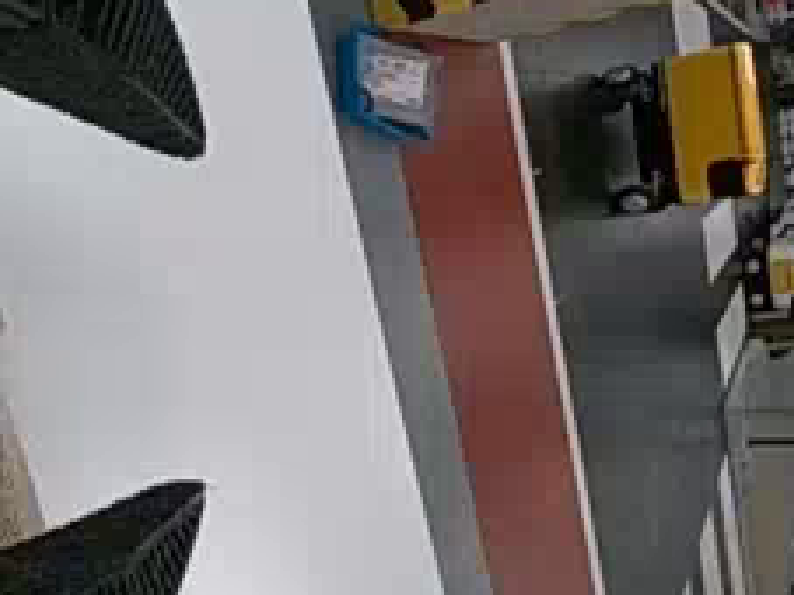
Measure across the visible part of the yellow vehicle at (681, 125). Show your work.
Actual size ≈ 69.1 cm
Opposite edges: (671, 62), (695, 203)
Apparent size = √((695 − 671)² + (203 − 62)²) = 143 px
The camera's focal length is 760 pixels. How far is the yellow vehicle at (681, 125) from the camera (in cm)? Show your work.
Distance = focal length × actual size ÷ apparent size = 760 × 69.1 ÷ 143 = 367.2 cm
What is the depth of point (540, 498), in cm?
274.9
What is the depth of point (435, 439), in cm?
210.6
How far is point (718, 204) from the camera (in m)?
7.168
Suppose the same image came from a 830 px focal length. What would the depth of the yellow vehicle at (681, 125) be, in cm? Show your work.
Distance = focal length × actual size ÷ apparent size = 830 × 69.1 ÷ 143 = 401.1 cm
